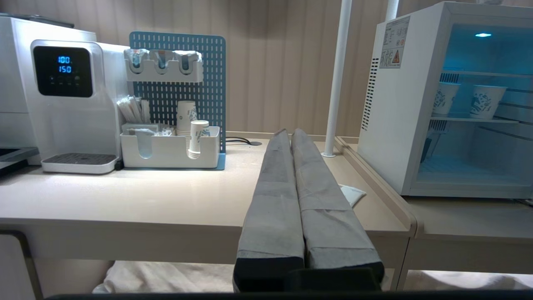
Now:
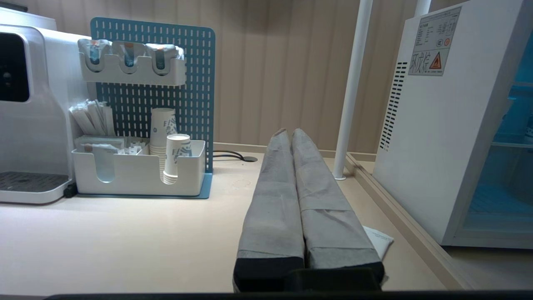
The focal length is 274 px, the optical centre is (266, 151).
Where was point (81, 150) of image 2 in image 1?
[127, 133]
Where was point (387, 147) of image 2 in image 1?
[367, 127]
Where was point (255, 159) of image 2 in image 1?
[260, 143]
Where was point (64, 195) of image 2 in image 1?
[115, 168]
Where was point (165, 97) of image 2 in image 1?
[187, 92]
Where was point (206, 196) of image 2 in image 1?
[222, 168]
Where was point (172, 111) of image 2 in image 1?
[193, 102]
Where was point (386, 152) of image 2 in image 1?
[366, 132]
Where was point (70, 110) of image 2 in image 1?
[118, 103]
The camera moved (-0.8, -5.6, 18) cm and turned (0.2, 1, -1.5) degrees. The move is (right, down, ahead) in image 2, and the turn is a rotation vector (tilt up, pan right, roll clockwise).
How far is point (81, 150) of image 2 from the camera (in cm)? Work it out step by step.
In image 1: (127, 133)
Lens distortion: small
Without the rotation = (127, 133) rotated by (-0.2, -1, 1.5) degrees = (121, 130)
Shift in x = 121 - 81 = 40 px
Pixels from centre = 121 - 266 = -145 px
Depth = (focal length * move right - pixels from centre * move ahead) / shift = (274 * (-0.8) - (-145) * 18) / 40 = (-219.2 - (-2610)) / 40 = 2390.8 / 40 = 59.8 cm
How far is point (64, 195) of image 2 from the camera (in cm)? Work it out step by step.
In image 1: (115, 168)
Lens distortion: small
Without the rotation = (115, 168) rotated by (-0.2, -1, 1.5) degrees = (108, 165)
Shift in x = 108 - 64 = 44 px
Pixels from centre = 108 - 266 = -158 px
Depth = (focal length * move right - pixels from centre * move ahead) / shift = (274 * (-0.8) - (-158) * 18) / 44 = (-219.2 - (-2844)) / 44 = 2624.8 / 44 = 59.7 cm
